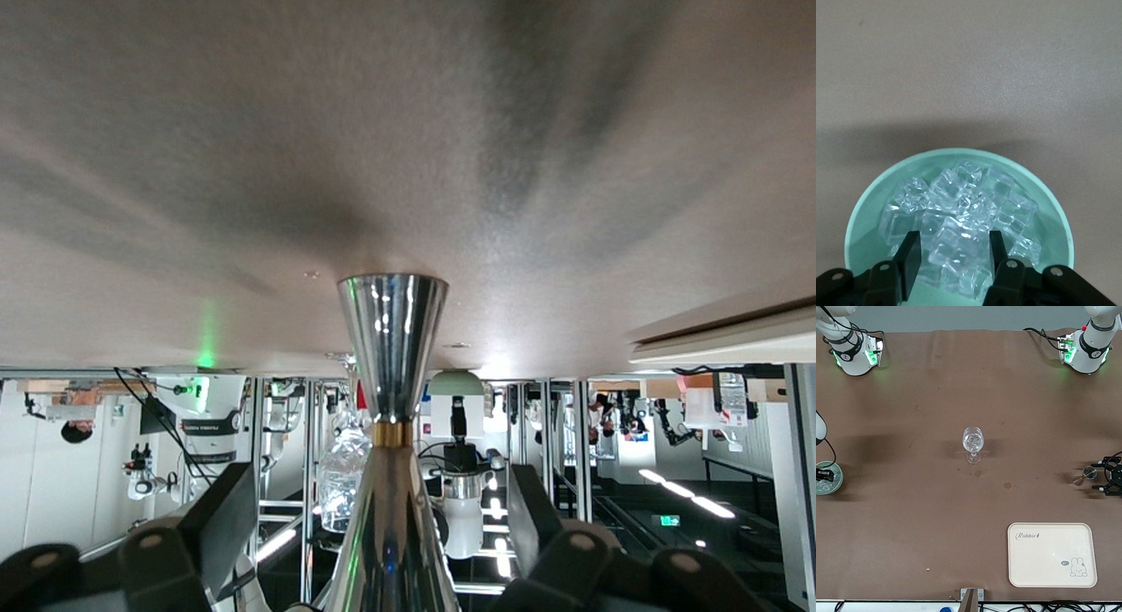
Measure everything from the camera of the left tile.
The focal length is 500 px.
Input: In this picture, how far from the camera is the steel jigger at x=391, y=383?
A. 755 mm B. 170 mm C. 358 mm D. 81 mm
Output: B.
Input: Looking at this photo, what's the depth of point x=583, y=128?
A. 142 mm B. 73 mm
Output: B.
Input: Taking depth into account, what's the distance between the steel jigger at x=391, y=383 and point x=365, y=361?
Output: 13 mm.
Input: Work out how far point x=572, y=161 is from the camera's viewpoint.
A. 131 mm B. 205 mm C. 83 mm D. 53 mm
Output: C.
